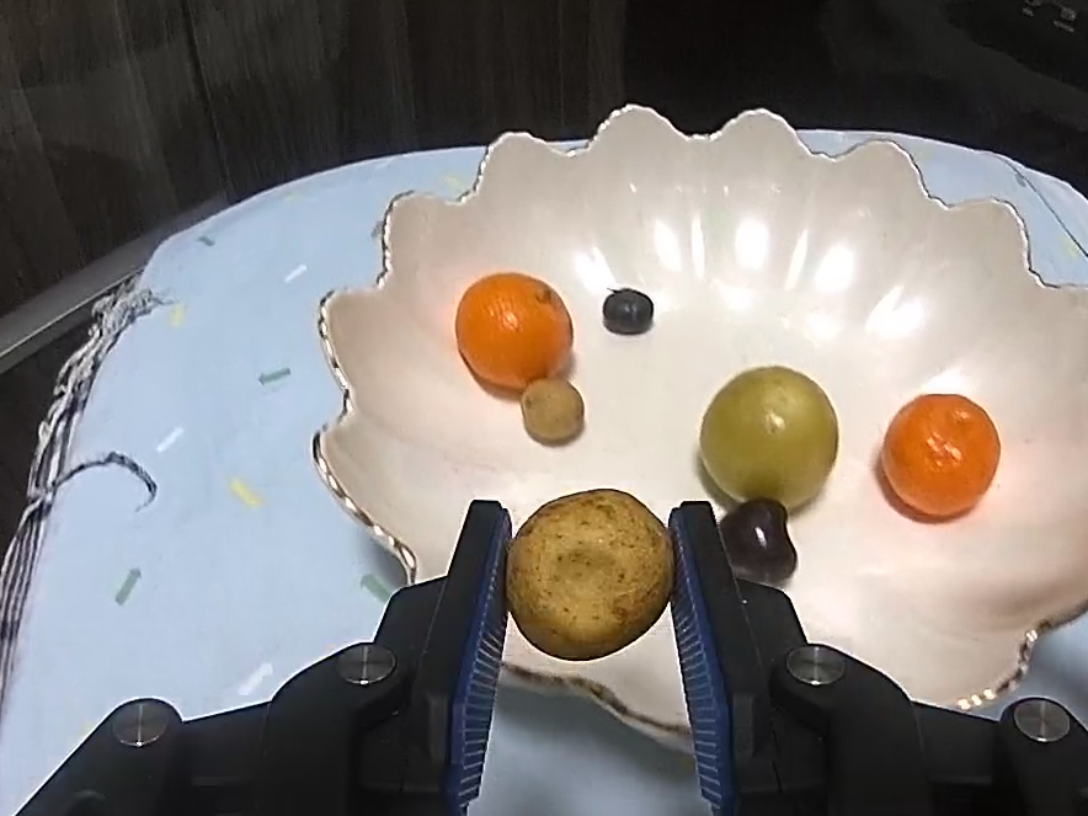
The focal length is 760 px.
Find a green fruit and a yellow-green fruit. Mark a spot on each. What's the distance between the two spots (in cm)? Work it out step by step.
Green fruit: pixel (771, 425), depth ≈ 23.5 cm
Yellow-green fruit: pixel (593, 558), depth ≈ 10.5 cm
Offset in the image plane ≈ 5.7 cm
Depth offset = 23.5 − 10.5 = 13.0 cm
Total distance = √(offset in the image plane² + depth offset²) = √(5.7² + 13.0²) = 14.2 cm
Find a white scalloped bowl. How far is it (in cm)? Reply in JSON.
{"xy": [771, 252], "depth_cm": 33.8}
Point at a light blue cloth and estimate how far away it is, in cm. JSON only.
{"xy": [203, 591], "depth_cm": 22.8}
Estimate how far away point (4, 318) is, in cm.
40.0
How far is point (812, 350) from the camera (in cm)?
31.7
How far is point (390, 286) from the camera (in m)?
0.269
